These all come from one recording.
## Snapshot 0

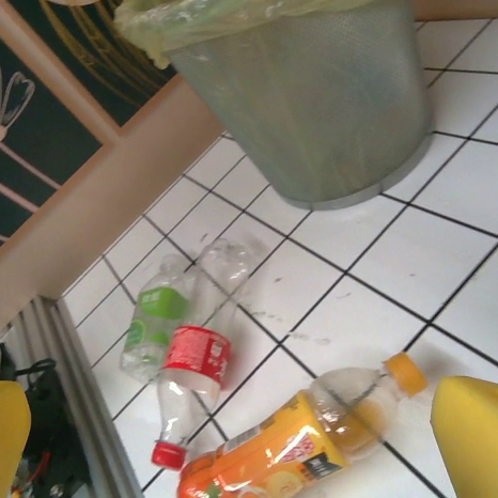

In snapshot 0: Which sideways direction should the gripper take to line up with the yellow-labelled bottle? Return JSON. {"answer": "right"}
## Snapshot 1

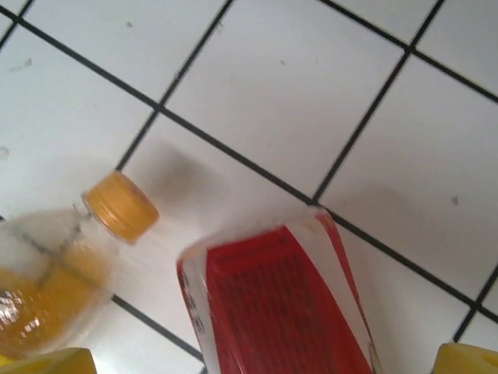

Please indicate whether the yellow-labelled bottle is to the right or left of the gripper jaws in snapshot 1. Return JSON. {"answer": "left"}
